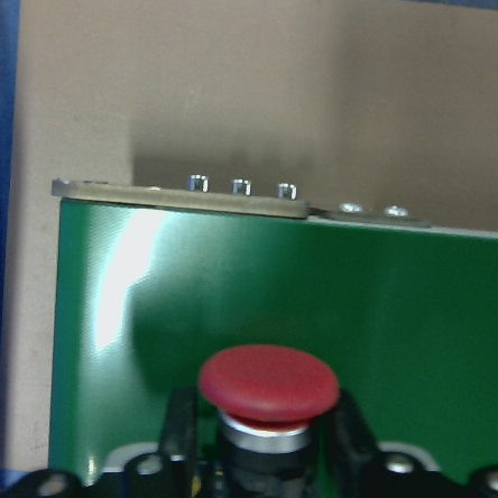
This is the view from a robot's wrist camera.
Please state the horizontal and vertical adjustment that aligns the gripper's axis with the red-capped button. Use centimetres. A rough figure will do. Tell me briefly.
Answer: Go 0 centimeters left and 2 centimeters up.
